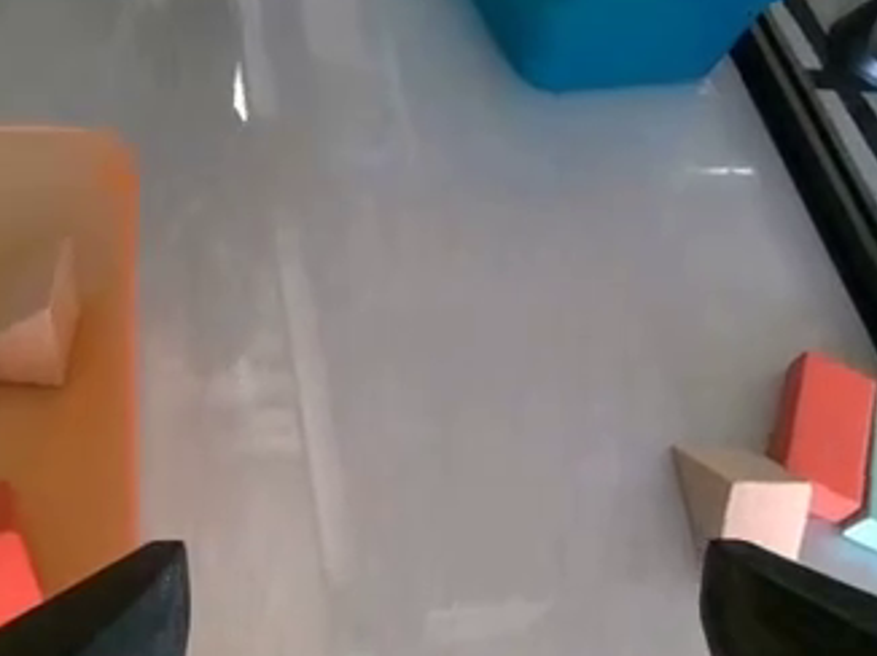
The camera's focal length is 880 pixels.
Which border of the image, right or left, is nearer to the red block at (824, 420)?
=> right
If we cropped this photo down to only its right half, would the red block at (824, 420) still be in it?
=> yes
